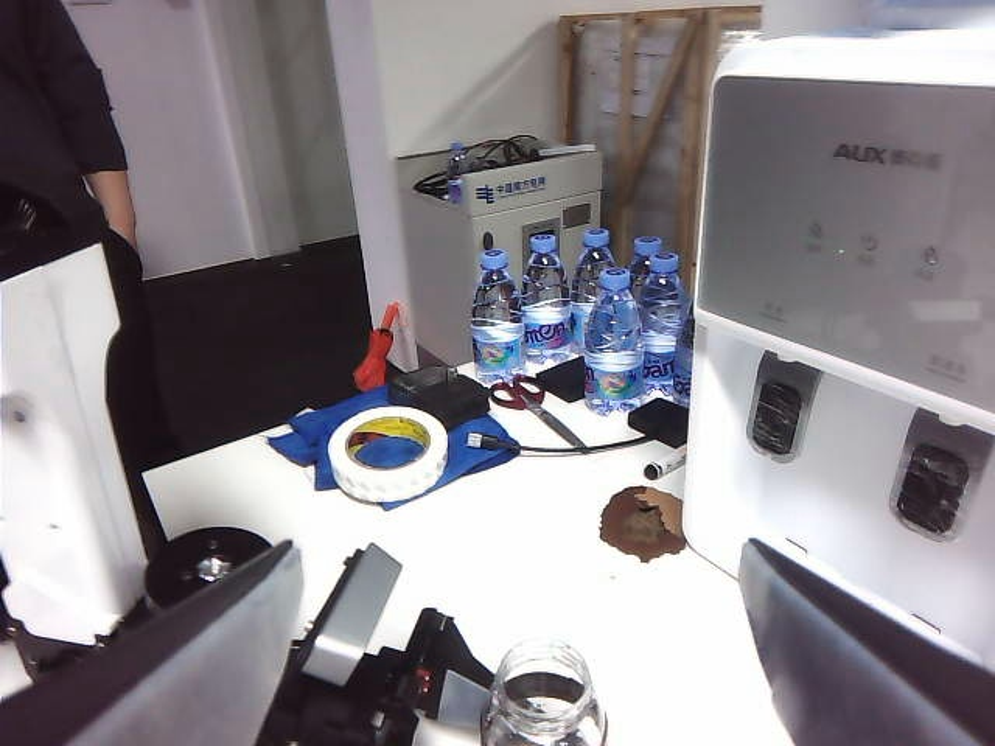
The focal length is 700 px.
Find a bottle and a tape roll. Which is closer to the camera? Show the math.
Bottle: pixel (613, 341), depth ≈ 79.6 cm
Tape roll: pixel (367, 482), depth ≈ 67.1 cm
Compare the depths: 67.1 < 79.6
Closer: tape roll
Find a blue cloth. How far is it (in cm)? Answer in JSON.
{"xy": [305, 446], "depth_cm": 78.1}
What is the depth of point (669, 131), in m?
2.10
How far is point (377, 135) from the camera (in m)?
2.35
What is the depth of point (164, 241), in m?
3.87
